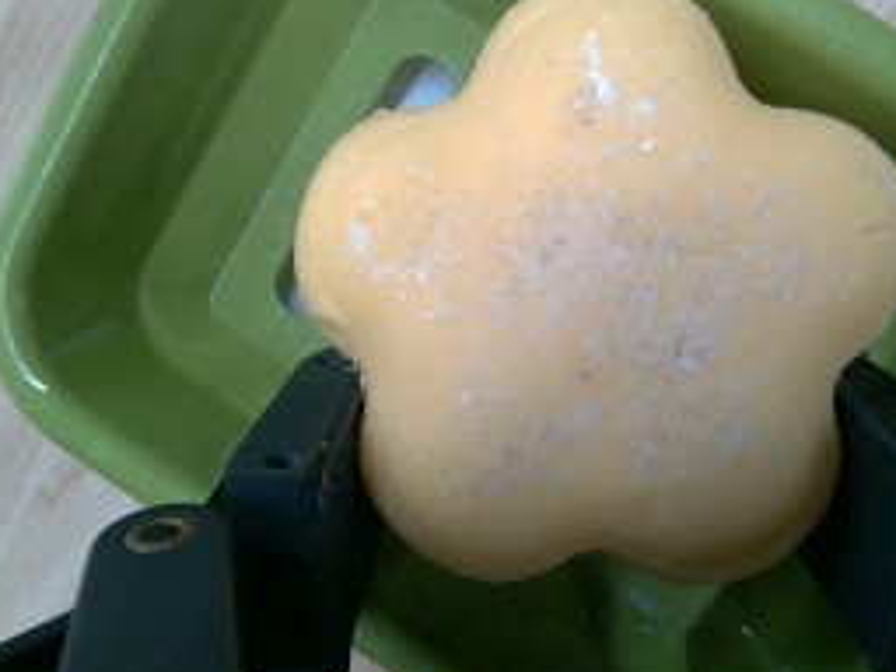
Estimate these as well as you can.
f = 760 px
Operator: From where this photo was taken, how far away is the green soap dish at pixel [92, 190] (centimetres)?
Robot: 9.6 cm
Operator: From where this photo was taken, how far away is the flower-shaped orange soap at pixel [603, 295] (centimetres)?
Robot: 6.3 cm
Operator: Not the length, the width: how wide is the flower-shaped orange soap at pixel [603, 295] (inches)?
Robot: 2.2 in
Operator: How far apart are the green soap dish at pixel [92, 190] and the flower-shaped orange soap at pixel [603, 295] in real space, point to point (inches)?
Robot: 2.8 in
